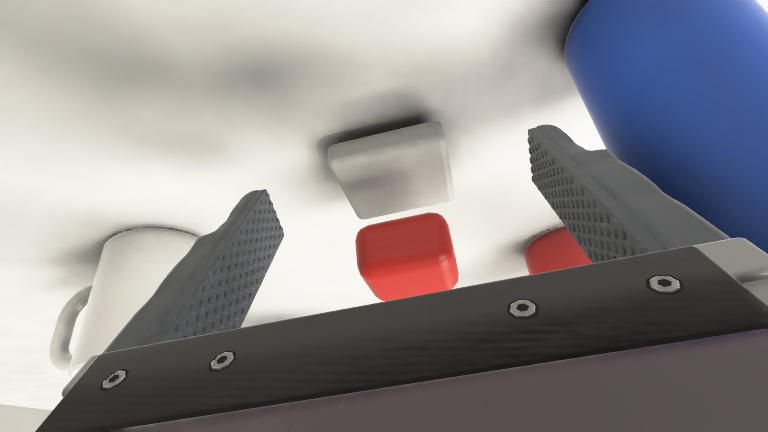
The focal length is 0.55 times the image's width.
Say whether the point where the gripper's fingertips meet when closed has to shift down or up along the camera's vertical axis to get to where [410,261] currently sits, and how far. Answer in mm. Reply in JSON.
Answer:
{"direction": "down", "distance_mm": 33}

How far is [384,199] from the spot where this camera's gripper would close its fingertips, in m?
0.06

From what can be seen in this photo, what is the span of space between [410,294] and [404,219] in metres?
0.04

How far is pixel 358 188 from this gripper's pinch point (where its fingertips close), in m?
0.05

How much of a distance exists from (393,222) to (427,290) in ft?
0.13

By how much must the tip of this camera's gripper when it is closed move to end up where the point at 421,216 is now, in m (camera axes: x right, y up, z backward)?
(0.011, -0.013, -0.013)

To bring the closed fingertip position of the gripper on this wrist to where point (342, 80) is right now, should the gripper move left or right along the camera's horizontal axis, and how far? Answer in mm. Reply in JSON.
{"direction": "left", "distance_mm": 25}

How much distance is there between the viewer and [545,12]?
7.07 inches

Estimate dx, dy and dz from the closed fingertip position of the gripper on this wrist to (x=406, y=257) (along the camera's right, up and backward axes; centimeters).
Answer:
(0.4, -3.1, -0.4)

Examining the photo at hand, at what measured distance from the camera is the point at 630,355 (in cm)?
5.4

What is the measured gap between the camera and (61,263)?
1.024 feet

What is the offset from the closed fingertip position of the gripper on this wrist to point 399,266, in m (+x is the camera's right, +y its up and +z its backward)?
(0.001, -0.035, -0.005)

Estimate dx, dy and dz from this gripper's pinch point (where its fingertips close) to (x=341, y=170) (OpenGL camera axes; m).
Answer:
(-0.027, 0.010, -0.033)

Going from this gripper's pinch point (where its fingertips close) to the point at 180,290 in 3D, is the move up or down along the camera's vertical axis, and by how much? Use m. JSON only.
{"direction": "down", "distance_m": 0.034}

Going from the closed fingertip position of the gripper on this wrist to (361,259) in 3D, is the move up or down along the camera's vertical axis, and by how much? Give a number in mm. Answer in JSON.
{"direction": "down", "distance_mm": 33}

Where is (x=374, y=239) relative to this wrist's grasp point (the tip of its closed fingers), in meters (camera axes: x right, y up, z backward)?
(-0.010, -0.024, -0.011)

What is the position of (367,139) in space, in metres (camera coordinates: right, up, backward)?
(-0.008, 0.038, -0.216)

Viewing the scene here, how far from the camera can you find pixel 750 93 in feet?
0.41

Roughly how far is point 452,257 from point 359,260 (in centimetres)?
4.2

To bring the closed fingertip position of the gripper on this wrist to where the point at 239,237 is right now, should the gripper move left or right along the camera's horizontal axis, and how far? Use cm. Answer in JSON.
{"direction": "left", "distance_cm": 5.7}
